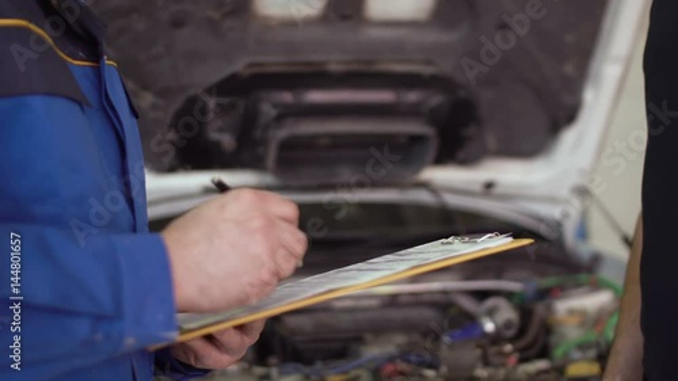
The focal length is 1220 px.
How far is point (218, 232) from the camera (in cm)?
96.6
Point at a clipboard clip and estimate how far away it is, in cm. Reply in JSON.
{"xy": [472, 239], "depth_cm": 104.9}
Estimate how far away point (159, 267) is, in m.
0.94
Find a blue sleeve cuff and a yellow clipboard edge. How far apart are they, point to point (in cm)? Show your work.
Blue sleeve cuff: pixel (147, 292), depth ~ 92.5 cm
Yellow clipboard edge: pixel (347, 290), depth ~ 94.8 cm
Gap across the image ~ 15.2 cm
Depth gap = 94.8 - 92.5 = 2.3 cm
Straight-line distance = sqrt(gap across the image**2 + depth gap**2) = sqrt(15.2**2 + 2.3**2) = 15.4 cm
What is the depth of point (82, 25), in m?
1.08
